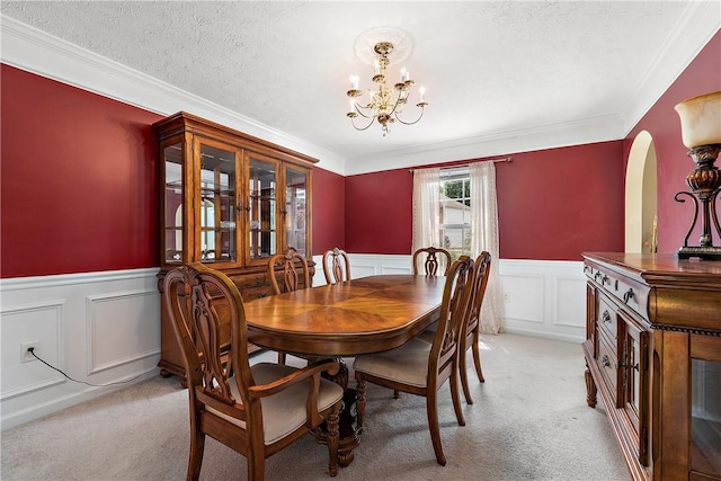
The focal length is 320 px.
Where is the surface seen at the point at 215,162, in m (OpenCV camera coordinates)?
(-1.24, -0.67, 2.73)

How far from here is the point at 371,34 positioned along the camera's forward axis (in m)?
1.95

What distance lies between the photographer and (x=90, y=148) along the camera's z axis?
89.6 inches

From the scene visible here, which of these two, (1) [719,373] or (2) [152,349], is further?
(2) [152,349]

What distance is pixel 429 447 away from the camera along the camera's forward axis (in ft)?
5.64

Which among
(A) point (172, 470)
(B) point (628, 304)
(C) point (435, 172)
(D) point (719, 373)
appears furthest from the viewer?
(C) point (435, 172)

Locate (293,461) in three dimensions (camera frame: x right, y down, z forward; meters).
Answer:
(-0.34, 1.11, 1.61)

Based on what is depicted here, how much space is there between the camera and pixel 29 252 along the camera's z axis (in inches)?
79.0

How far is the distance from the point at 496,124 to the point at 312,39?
233cm

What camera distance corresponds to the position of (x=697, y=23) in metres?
1.73

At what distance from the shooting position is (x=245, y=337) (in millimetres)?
1089

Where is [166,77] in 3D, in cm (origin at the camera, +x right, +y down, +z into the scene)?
(-153, -129, 251)

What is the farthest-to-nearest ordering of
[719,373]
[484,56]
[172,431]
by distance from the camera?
[484,56] → [172,431] → [719,373]

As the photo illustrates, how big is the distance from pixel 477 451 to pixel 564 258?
2710 mm

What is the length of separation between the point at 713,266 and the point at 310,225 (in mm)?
3219

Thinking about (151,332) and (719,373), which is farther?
(151,332)

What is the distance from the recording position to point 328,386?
4.86ft

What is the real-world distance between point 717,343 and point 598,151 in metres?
3.22

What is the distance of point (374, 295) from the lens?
7.17ft

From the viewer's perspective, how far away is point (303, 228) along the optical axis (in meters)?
3.69

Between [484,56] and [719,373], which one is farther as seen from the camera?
[484,56]

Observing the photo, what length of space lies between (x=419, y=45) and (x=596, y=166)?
2607 mm

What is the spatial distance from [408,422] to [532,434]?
705 millimetres
